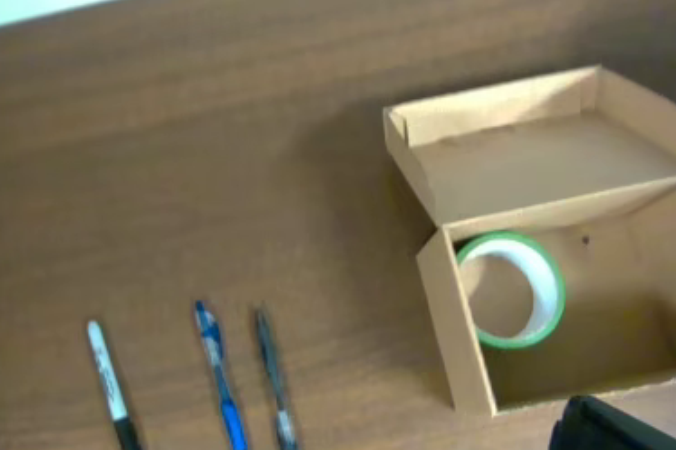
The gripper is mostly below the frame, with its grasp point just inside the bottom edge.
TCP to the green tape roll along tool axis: 34.8 centimetres
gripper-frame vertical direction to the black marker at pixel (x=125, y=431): Down
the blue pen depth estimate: 51.0 centimetres
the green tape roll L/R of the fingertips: Right
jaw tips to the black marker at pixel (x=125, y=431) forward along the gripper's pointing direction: 29.0 centimetres
